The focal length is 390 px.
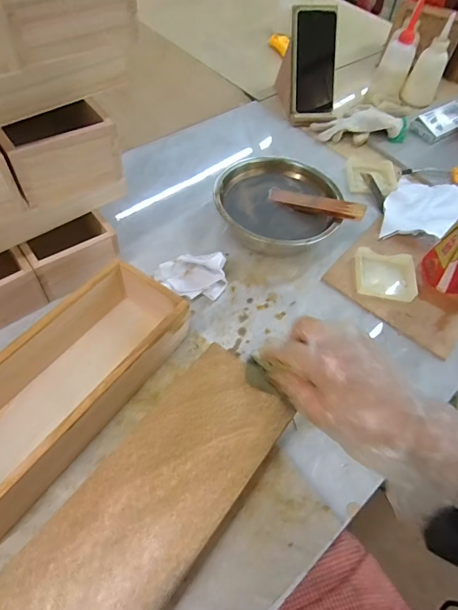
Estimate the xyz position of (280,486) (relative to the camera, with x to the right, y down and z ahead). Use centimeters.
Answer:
(4.9, 17.2, 37.3)

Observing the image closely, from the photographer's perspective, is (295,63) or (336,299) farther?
(295,63)

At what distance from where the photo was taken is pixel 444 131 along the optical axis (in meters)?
0.747

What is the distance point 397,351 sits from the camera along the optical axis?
478mm

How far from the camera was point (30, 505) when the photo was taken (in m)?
0.342

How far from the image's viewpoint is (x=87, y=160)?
0.382 m

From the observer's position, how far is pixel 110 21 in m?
0.302

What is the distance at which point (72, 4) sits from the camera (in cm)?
27.7

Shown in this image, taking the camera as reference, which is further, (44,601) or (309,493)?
(309,493)

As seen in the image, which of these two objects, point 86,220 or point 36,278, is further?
point 86,220

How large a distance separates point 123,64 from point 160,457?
38.2 cm

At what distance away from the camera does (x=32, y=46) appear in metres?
0.286

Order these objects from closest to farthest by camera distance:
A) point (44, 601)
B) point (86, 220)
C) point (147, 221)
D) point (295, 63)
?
point (44, 601) → point (86, 220) → point (147, 221) → point (295, 63)

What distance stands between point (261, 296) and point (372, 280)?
0.524ft

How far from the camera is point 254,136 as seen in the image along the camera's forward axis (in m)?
0.702

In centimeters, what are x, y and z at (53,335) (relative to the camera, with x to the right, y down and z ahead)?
(-19.0, 3.3, 42.2)

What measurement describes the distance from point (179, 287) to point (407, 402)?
298 millimetres

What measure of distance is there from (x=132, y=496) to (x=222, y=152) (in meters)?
0.564

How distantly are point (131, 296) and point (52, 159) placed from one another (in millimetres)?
170

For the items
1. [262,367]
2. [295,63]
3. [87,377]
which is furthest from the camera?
[295,63]

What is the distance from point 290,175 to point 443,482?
43.6 cm

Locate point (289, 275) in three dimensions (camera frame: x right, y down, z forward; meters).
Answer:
(0.083, -0.041, 0.534)

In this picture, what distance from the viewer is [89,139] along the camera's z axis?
36.9 cm
